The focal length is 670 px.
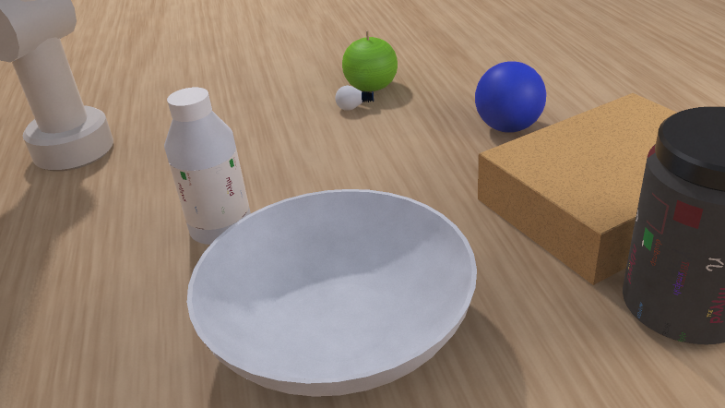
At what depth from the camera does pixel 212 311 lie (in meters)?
0.437

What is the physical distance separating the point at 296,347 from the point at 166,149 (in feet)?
0.600

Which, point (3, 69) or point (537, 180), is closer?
point (537, 180)

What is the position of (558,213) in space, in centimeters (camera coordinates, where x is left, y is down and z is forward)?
(-13.8, 0.7, 47.3)

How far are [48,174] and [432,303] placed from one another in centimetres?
41.9

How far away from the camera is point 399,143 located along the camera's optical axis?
2.131 ft

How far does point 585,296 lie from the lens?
45.9cm

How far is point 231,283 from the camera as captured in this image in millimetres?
465

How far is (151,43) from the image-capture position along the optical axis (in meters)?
0.925

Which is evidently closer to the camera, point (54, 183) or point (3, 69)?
point (54, 183)

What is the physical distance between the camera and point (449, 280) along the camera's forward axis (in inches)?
17.64

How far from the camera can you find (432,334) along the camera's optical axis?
421mm

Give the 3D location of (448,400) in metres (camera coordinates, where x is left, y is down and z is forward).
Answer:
(-0.051, 0.116, 0.399)

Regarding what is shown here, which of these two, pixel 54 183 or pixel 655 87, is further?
pixel 655 87

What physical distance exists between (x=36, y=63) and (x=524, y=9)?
613mm

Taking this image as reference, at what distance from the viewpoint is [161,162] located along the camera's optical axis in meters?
0.658

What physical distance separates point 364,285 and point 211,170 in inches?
5.65
